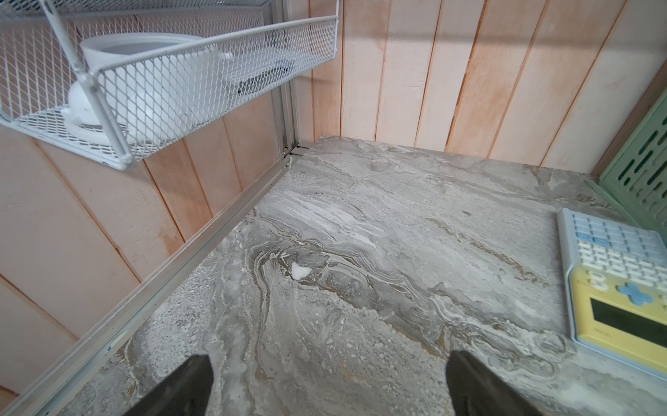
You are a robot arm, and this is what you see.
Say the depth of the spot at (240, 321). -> approximately 20.2 cm
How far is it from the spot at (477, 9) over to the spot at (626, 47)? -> approximately 16.8 cm
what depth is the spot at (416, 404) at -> approximately 15.9 cm
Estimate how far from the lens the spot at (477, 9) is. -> approximately 33.0 cm
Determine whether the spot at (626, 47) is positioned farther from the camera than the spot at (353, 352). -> yep
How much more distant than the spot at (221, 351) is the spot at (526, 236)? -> approximately 9.1 cm
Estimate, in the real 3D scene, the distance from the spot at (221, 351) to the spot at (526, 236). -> approximately 31.6 cm
